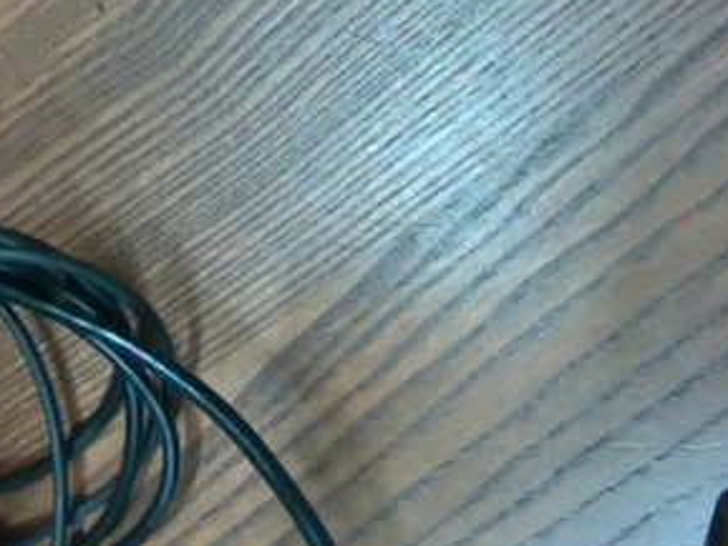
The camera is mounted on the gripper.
**Question:** Pixel (18, 504) and pixel (688, 300): which one is nearer to the camera? Use a full sentence.
**Answer:** Of the two, pixel (18, 504) and pixel (688, 300), the one nearest the camera is pixel (688, 300).

**Question:** Is pixel (107, 537) more in the foreground than pixel (643, 177)?
**Answer:** No

**Question:** Estimate the camera's range to pixel (389, 278). (Unit: cm) A rough figure will do. Use a full sentence.
**Answer:** Seen from the camera, pixel (389, 278) lies at a depth of 20 cm.

**Question:** i need the depth for pixel (306, 434)
(Unit: cm) A rough figure will do. Use a full sentence.
**Answer:** In this image, the depth of pixel (306, 434) is roughly 21 cm.

**Question:** From where this photo was taken, how far away is pixel (21, 280)? (Unit: cm) A rough figure will do. Use a full sentence.
**Answer:** The estimated depth of pixel (21, 280) from the camera is 20 cm.

**Question:** What is the distance between pixel (107, 537) and pixel (18, 504), measured point to point? (Unit: cm) A rough figure will do. Use a full sentence.
**Answer:** The vector from pixel (107, 537) to pixel (18, 504) has a length of 3 cm.

